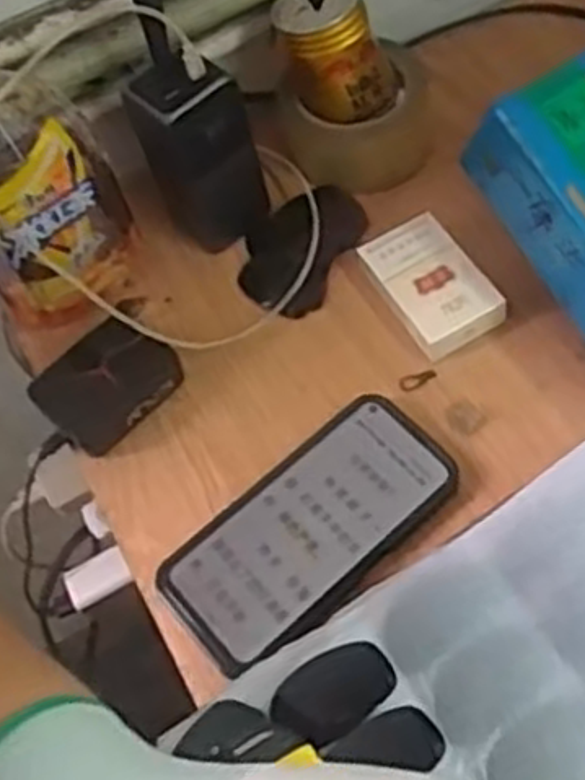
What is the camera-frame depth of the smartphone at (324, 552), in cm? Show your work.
Edges: (194, 637), (428, 434)
True span across the view: about 17.1 cm
Span in the image = sqrt((428 - 194)^2 + (637 - 434)^2) = 310 px
Focal length: about 1030 px
Depth = focal length * true span / span in the image = 1030 * 17.1 / 310 = 56.8 cm
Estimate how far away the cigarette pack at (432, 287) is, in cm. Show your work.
Edges: (393, 228), (474, 340)
True span across the view: about 8.7 cm
Span in the image = sqrt((474 - 393)^2 + (340 - 228)^2) = 138 px
Depth = focal length * true span / span in the image = 1030 * 8.7 / 138 = 64.9 cm
